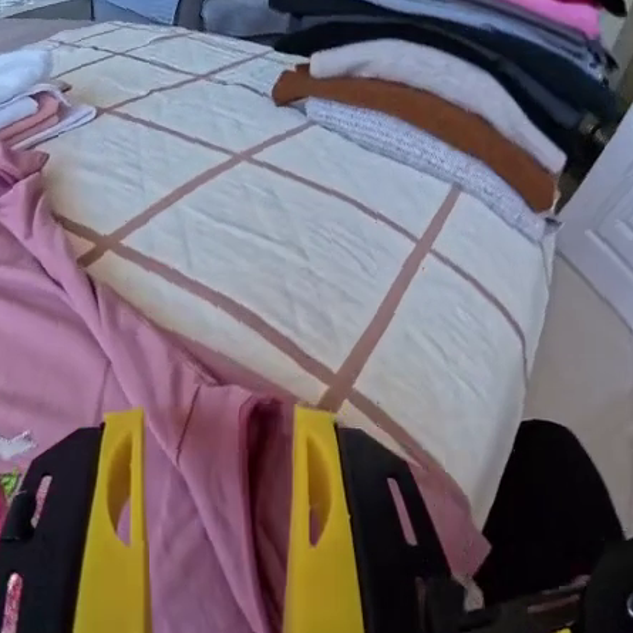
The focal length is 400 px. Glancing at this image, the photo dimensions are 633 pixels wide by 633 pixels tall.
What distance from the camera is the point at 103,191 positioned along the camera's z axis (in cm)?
32.1

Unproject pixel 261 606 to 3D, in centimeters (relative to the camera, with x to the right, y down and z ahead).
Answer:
(-1.9, 13.1, 15.0)

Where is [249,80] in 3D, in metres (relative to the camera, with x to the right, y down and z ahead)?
(-0.079, -0.369, 0.577)

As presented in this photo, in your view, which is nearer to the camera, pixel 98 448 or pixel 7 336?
pixel 98 448

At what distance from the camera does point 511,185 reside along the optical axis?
45.3cm

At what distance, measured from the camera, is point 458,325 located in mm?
333

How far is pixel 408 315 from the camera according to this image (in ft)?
1.038

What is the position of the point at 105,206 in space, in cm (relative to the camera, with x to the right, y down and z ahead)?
(-17.0, -10.1, 30.6)

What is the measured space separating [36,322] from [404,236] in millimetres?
317

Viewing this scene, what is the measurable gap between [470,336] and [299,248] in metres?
0.156

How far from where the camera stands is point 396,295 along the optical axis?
0.325 m

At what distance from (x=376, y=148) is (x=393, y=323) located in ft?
0.952

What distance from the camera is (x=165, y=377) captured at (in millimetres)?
206

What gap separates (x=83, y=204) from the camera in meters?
0.304

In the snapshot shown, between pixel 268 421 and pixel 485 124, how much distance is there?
416mm

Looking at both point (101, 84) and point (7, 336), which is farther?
point (101, 84)

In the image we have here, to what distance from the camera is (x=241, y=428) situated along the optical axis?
7.50 inches

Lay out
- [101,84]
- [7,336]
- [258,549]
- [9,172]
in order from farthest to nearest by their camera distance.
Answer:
[101,84] > [9,172] > [7,336] > [258,549]

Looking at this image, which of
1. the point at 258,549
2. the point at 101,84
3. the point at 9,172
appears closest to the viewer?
the point at 258,549

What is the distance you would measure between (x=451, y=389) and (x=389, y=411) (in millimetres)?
64

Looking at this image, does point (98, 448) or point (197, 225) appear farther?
point (197, 225)

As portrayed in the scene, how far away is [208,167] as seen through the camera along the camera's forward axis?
0.381 metres

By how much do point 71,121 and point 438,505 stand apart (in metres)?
0.509
